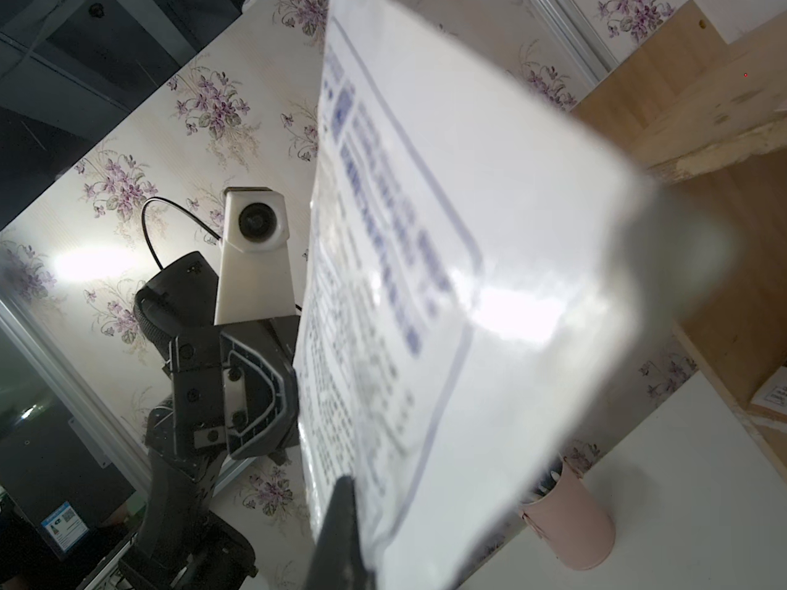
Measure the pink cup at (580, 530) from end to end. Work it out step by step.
Physical size ≈ 11.5 cm
Edge pixels: (548, 493), (605, 558)
Apparent size = √((605 - 548)² + (558 - 493)²) = 86 px
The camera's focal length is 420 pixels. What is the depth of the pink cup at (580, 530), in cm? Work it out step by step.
Depth = focal length · physical size / apparent size = 420 · 11.5 / 86 = 56.2 cm
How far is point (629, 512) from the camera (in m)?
0.579
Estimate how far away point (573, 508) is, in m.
0.550
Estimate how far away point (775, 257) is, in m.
0.354
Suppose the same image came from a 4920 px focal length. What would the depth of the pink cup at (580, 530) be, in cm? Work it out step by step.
Depth = focal length · physical size / apparent size = 4920 · 11.5 / 86 = 657.9 cm
